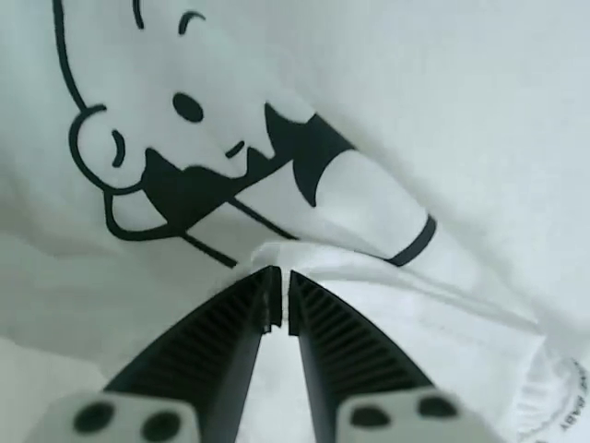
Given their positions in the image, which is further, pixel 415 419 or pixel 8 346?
pixel 8 346

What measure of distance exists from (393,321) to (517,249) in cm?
5.2

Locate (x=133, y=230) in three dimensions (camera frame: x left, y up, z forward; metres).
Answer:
(0.060, -0.003, 0.146)

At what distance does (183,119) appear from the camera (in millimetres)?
135

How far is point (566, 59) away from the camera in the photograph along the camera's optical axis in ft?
0.426

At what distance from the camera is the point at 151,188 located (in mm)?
141

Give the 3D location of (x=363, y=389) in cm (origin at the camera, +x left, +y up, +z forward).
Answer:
(-1.2, -3.4, 8.4)

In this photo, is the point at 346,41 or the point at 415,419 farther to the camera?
the point at 346,41

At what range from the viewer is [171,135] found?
136 mm

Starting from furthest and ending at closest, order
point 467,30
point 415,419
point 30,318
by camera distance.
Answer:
1. point 30,318
2. point 467,30
3. point 415,419

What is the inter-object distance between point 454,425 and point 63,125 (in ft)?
0.452

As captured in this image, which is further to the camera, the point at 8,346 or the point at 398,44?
the point at 8,346

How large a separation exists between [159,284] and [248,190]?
1.85 inches

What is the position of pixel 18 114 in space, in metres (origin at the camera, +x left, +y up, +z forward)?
(0.091, 0.034, 0.132)

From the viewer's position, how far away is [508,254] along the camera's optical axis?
0.151 metres

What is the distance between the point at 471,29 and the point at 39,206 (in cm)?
15.1

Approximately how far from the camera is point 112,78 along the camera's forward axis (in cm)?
13.0

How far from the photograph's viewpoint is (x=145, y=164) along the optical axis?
0.139 m

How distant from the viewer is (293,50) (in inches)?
5.01

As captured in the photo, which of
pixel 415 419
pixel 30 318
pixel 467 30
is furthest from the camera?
pixel 30 318

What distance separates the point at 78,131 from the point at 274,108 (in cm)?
6.4

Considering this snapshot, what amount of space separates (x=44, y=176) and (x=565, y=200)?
6.99 inches

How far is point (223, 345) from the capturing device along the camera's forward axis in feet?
0.320
